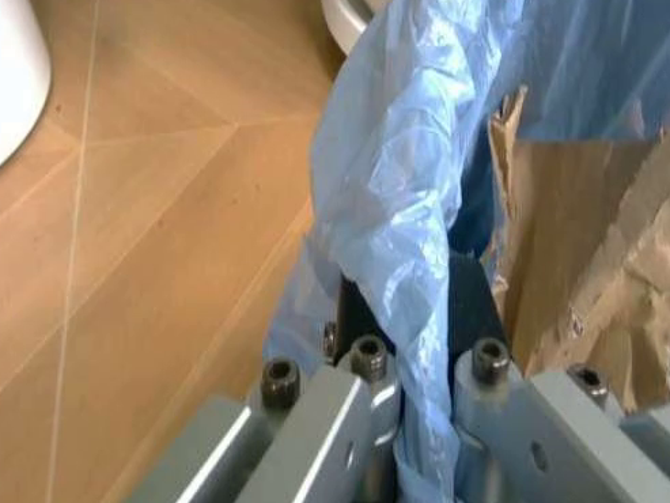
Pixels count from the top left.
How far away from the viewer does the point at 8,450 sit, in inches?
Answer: 16.2 in.
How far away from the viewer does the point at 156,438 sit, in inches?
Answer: 16.8 in.
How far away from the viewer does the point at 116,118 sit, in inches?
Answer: 23.5 in.
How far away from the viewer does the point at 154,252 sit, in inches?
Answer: 20.2 in.
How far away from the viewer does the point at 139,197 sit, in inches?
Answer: 21.5 in.
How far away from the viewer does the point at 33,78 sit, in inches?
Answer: 22.5 in.
